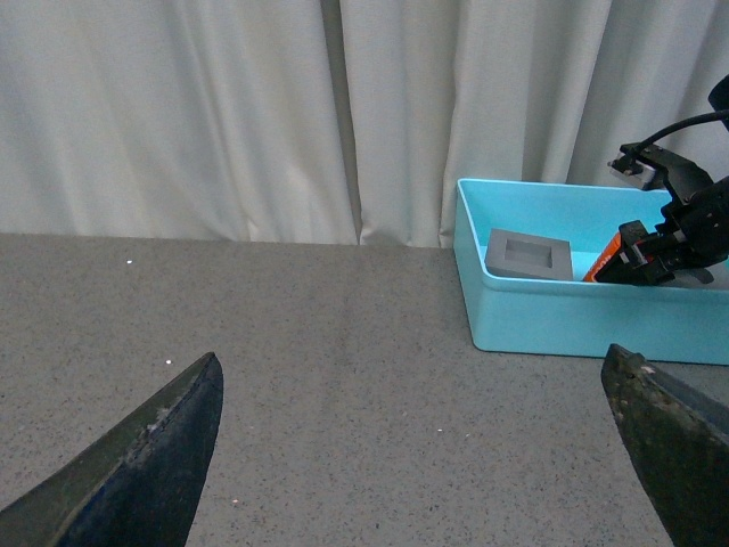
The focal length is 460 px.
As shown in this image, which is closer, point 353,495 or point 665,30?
point 353,495

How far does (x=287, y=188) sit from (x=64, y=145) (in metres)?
0.296

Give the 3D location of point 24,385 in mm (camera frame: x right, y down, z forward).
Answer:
(-325, 100, 431)

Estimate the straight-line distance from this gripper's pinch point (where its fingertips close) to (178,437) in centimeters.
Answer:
4.9

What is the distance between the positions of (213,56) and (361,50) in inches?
6.84

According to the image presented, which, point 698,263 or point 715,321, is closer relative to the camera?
point 698,263

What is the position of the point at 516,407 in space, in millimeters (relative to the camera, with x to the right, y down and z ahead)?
(145, 120, 429)

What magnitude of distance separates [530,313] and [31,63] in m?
0.640

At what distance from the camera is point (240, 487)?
354 mm

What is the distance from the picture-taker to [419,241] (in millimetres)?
675

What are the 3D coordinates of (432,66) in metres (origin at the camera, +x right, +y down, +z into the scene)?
(0.082, -0.258, 0.545)

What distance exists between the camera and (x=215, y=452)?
1.242ft

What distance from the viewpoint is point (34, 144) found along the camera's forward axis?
59.3cm

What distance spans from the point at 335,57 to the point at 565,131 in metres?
0.301

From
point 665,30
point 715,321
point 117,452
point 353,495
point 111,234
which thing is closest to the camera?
point 117,452

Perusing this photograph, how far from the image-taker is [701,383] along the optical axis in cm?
46.2

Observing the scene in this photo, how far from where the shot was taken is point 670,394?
3.14 inches

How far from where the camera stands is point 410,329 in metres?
0.518

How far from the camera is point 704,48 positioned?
54.9 cm

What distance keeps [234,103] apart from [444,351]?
389 millimetres

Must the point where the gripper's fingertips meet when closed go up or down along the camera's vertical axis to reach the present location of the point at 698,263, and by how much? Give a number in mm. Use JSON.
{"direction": "up", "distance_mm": 33}

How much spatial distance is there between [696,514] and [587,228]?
635 mm

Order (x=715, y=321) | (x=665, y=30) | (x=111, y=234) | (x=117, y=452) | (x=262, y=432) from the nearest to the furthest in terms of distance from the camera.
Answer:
1. (x=117, y=452)
2. (x=262, y=432)
3. (x=715, y=321)
4. (x=665, y=30)
5. (x=111, y=234)

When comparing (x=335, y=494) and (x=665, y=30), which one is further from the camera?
(x=665, y=30)

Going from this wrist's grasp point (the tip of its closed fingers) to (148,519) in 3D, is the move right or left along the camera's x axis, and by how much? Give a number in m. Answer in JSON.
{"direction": "left", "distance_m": 0.044}

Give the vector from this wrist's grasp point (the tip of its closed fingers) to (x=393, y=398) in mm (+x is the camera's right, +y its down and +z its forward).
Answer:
(18, 93, 332)

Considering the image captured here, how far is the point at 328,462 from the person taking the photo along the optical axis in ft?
1.230
